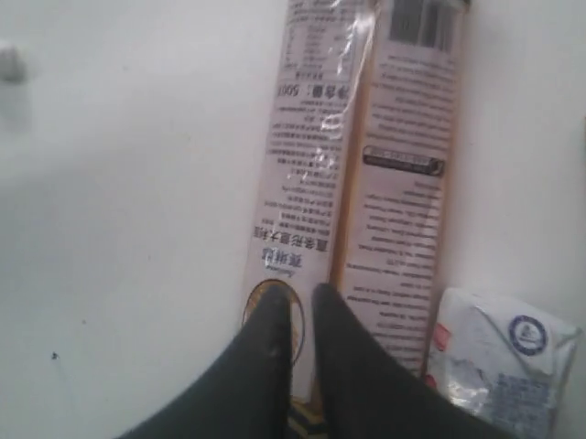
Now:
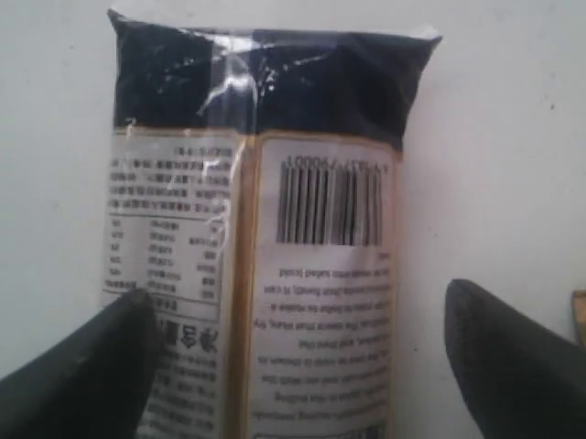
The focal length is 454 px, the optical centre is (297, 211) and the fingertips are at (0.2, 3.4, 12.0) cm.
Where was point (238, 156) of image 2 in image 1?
out of view
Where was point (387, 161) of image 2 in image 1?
[459, 7]
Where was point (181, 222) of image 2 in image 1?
[328, 27]
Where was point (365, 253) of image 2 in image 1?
[440, 55]
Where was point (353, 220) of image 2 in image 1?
[434, 34]
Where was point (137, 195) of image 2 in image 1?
[303, 13]
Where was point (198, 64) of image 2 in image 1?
out of view
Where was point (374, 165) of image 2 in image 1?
[450, 5]
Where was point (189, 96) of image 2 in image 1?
out of view
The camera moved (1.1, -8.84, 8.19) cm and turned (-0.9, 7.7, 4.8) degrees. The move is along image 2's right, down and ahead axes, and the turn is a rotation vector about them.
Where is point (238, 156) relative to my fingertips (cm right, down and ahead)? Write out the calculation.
In image 1: out of view, so can't triangulate
Estimated depth ≈ 11.6 cm
Right of the camera = (x - centre x) * depth / focal length = (238 - 297) * 11.6 / 454 = -1.5 cm
Down from the camera = (y - centre y) * depth / focal length = (156 - 211) * 11.6 / 454 = -1.4 cm
From the fingertips = (right, down, depth) - fingertips = (-1.5, -1.4, 11.6) - (0.2, 3.4, 12.0) = (-1.7, -4.8, -0.4) cm
If I closed now, would that point be between the fingertips? no
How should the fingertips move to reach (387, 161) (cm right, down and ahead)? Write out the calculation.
In image 1: (459, 7)
Lens distortion: small
Without the rotation = (459, 7) rotated by (0.9, -7.7, -4.8) degrees = (377, -4)
Parallax in y = -4 - 161 = -165 px
Pixels from centre = -4 - 211 = -215 px
Depth = (focal length * move down - pixels from centre * move ahead) / parallax = (454 * (-8.84) - (-215) * 8.19) / (-165) = (-4013.36 - (-1760.85)) / (-165) = -2252.51 / (-165) = 13.7 cm
Right of the camera = (x - centre x) * depth / focal length = (387 - 297) * 13.7 / 454 = 2.7 cm
Down from the camera = (y - centre y) * depth / focal length = (161 - 211) * 13.7 / 454 = -1.5 cm
From the fingertips = (right, down, depth) - fingertips = (2.7, -1.5, 13.7) - (0.2, 3.4, 12.0) = (2.5, -4.9, 1.7) cm
If I closed now, would that point be between the fingertips? no
